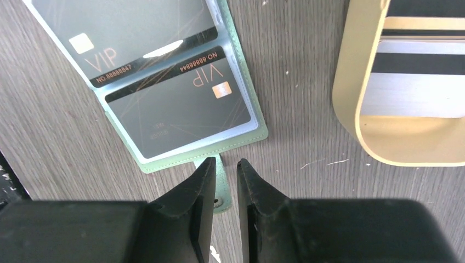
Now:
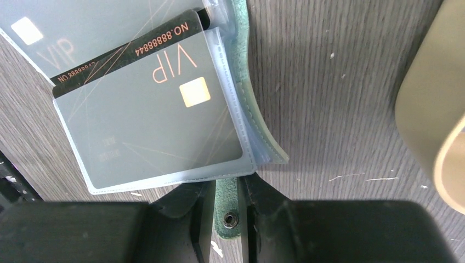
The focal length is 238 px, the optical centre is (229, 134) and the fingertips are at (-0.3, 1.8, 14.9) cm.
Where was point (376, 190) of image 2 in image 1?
[336, 172]
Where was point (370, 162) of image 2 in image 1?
[327, 149]
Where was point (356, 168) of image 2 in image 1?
[318, 155]
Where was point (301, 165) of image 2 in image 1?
[278, 158]
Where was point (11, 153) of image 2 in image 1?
[26, 178]
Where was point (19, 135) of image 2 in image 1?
[39, 158]
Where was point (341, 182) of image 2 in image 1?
[310, 168]
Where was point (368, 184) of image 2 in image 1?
[329, 168]
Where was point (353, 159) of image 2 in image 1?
[314, 148]
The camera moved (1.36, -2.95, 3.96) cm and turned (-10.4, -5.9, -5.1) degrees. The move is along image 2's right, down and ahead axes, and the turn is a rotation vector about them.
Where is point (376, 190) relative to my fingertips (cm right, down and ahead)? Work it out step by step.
Same point in image 1: (336, 172)
Lens distortion: small
With the camera's turn undone = (336, 172) rotated by (10.4, 5.9, 5.1) degrees = (363, 140)
Shift in y = 140 - 190 = -50 px
Pixels from centre = 140 - 134 = 6 px
Depth = (focal length * move down - pixels from centre * move ahead) / shift = (238 * (-2.95) - 6 * 3.96) / (-50) = (-702.1 - 23.76) / (-50) = -725.86 / (-50) = 14.5 cm
Right of the camera = (x - centre x) * depth / focal length = (376 - 229) * 14.5 / 238 = 9.0 cm
Down from the camera = (y - centre y) * depth / focal length = (190 - 134) * 14.5 / 238 = 3.4 cm
Offset = (right, down, depth) - fingertips = (9.0, 3.4, 14.5) - (-0.3, 1.8, 14.9) = (9.3, 1.6, -0.4) cm
Between the fingers? no
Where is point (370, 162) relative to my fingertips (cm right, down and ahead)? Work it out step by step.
Same point in image 1: (327, 149)
Lens distortion: small
With the camera's turn undone = (327, 149) rotated by (10.4, 5.9, 5.1) degrees = (357, 116)
Shift in y = 116 - 162 = -46 px
Pixels from centre = 116 - 134 = -18 px
Depth = (focal length * move down - pixels from centre * move ahead) / shift = (238 * (-2.95) - (-18) * 3.96) / (-46) = (-702.1 - (-71.28)) / (-46) = -630.82 / (-46) = 13.7 cm
Right of the camera = (x - centre x) * depth / focal length = (370 - 229) * 13.7 / 238 = 8.1 cm
Down from the camera = (y - centre y) * depth / focal length = (162 - 134) * 13.7 / 238 = 1.6 cm
Offset = (right, down, depth) - fingertips = (8.1, 1.6, 13.7) - (-0.3, 1.8, 14.9) = (8.4, -0.2, -1.2) cm
Between the fingers? no
